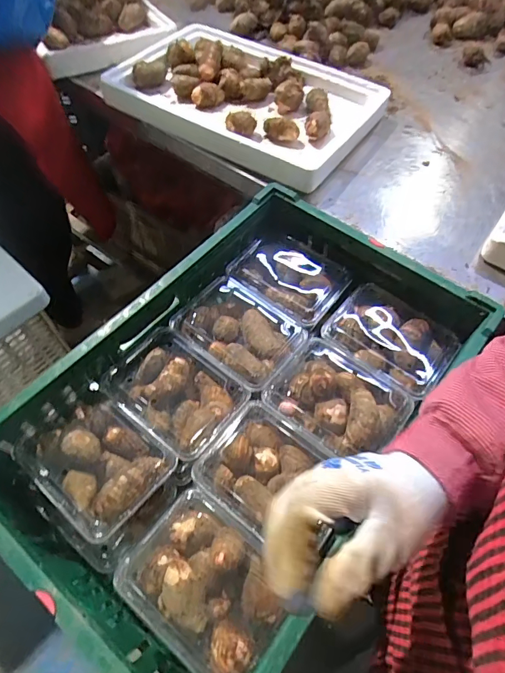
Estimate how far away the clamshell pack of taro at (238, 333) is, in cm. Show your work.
Edges: (196, 296), (285, 365)
Physical span: about 17.2 cm
Span in the image = sqrt((285 - 196)^2 + (365 - 296)^2) = 113 px
Focal length: about 420 px
Depth = focal length * physical span / span in the image = 420 * 17.2 / 113 = 63.9 cm
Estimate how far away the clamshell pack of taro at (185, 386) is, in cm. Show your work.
Edges: (121, 353), (217, 436)
Physical span: about 17.7 cm
Span in the image = sqrt((217 - 121)^2 + (436 - 353)^2) = 127 px
Depth = focal length * physical span / span in the image = 420 * 17.7 / 127 = 58.5 cm
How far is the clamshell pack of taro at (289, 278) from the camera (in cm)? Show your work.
Edges: (250, 246), (334, 305)
Physical span: about 16.7 cm
Span in the image = sqrt((334 - 250)^2 + (305 - 246)^2) = 103 px
Depth = focal length * physical span / span in the image = 420 * 16.7 / 103 = 68.1 cm
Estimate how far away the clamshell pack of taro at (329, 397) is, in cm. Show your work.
Edges: (287, 363), (392, 439)
Physical span: about 17.6 cm
Span in the image = sqrt((392 - 287)^2 + (439 - 363)^2) = 130 px
Depth = focal length * physical span / span in the image = 420 * 17.6 / 130 = 56.9 cm
